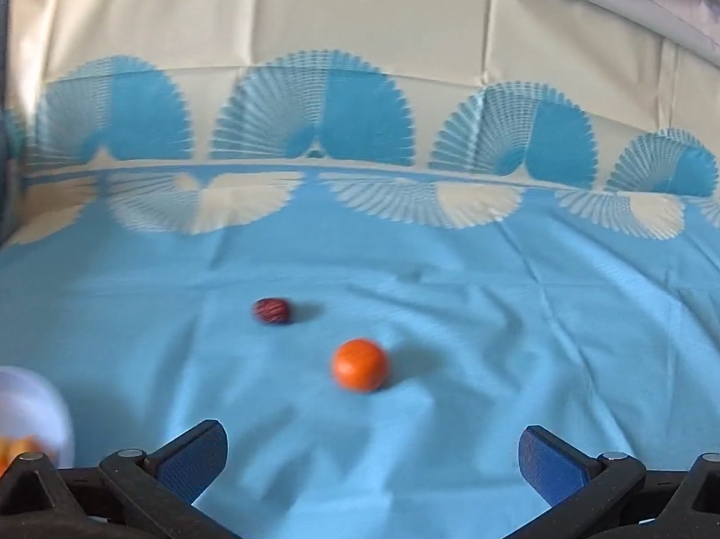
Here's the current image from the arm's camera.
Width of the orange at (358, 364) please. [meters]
0.038 m
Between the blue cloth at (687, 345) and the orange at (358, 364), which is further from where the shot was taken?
The blue cloth
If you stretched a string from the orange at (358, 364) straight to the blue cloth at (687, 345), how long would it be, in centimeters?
30.8 cm
